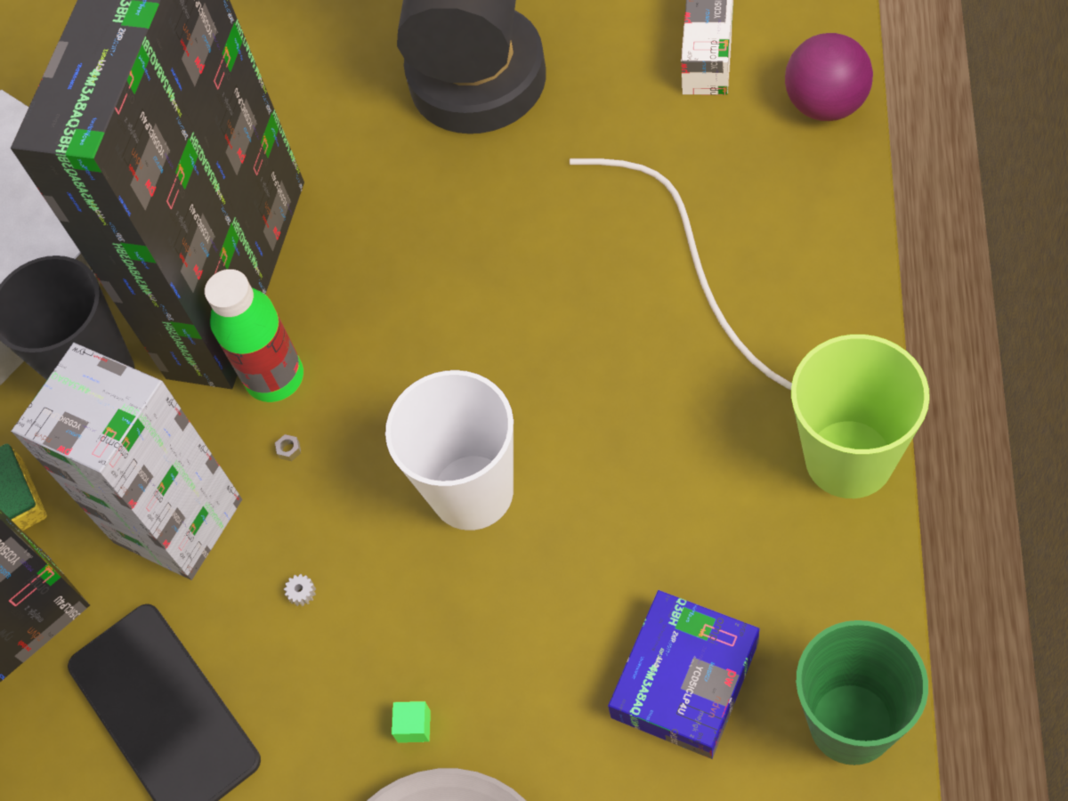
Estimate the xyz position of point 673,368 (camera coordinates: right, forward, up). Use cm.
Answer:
(10.1, 112.8, 2.4)

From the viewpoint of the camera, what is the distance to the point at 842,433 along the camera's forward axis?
1085mm

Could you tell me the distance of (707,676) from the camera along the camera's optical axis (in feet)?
3.24

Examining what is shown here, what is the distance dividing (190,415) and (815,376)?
1.512ft

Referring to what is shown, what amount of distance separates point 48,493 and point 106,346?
0.12m

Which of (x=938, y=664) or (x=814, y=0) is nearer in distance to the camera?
(x=814, y=0)

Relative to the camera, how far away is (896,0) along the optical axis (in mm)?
2315

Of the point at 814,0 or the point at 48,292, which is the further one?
the point at 814,0

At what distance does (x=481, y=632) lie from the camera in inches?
41.36

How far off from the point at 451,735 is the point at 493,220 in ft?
1.33

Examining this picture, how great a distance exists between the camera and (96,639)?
1071 millimetres

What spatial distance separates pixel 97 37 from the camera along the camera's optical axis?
0.95 metres

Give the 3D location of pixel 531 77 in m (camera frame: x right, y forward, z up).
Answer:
(-0.002, 1.226, 0.255)

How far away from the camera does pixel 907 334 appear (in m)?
2.05

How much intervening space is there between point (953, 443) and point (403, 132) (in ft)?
3.28

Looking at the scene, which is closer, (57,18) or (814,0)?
(814,0)

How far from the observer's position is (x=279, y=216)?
1.20 meters
